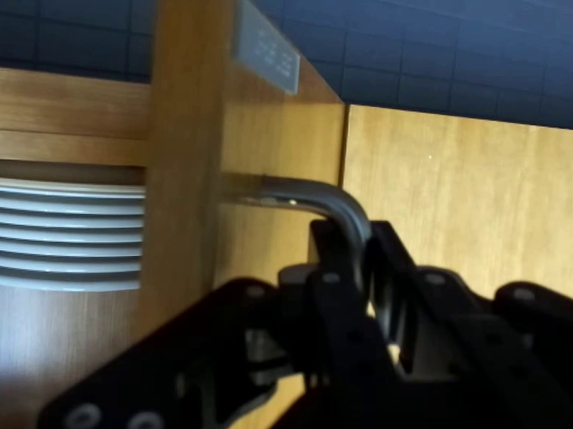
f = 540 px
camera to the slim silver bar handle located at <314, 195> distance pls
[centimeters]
17.3 cm, roughly.
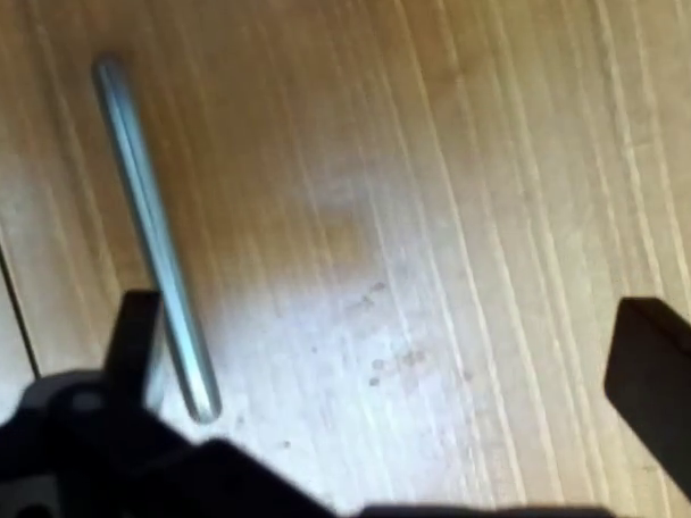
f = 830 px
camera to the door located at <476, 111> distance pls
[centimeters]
25.3 cm, roughly.
